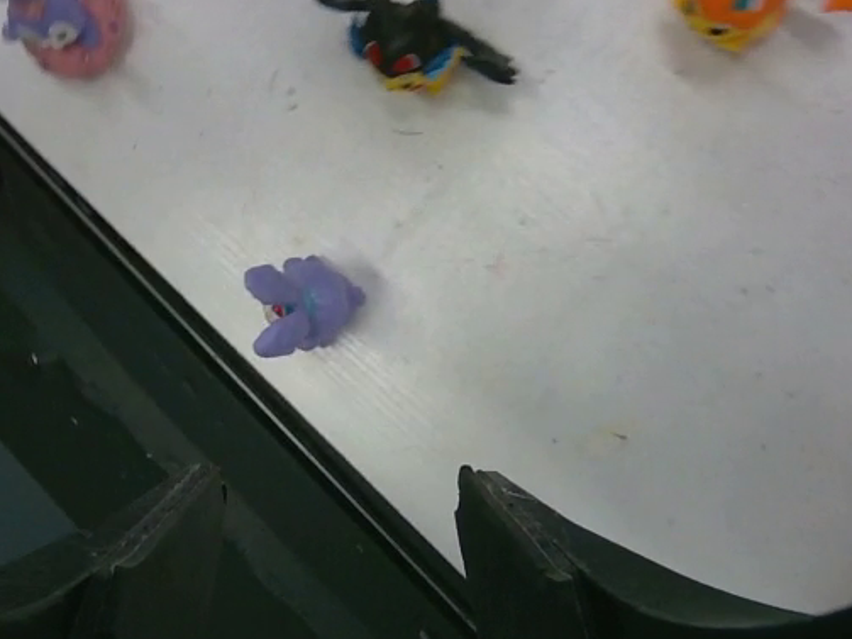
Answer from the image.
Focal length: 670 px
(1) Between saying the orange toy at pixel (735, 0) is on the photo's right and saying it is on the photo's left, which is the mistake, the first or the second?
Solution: the second
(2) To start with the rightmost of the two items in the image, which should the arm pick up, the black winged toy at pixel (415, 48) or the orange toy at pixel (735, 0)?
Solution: the orange toy
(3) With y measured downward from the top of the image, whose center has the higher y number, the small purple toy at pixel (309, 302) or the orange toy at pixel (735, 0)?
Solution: the small purple toy
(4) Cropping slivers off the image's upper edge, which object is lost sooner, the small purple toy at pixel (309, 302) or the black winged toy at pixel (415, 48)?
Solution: the black winged toy
